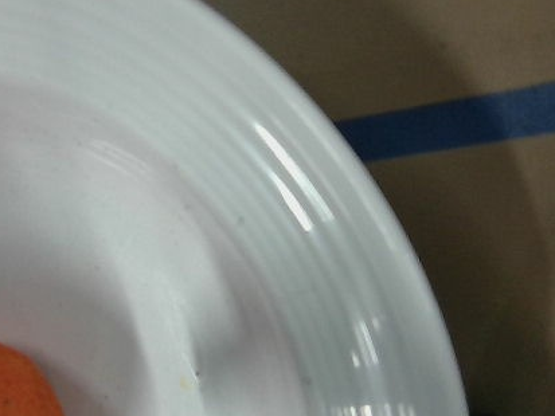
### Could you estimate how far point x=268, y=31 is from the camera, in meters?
Approximately 0.136 m.

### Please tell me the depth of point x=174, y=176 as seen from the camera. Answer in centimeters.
About 13.0 cm from the camera.

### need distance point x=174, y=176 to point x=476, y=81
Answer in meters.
About 0.064 m, straight-line.

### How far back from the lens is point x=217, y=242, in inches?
Maybe 5.2 in.

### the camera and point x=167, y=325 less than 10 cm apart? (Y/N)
N

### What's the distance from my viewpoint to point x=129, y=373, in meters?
Maybe 0.161 m.

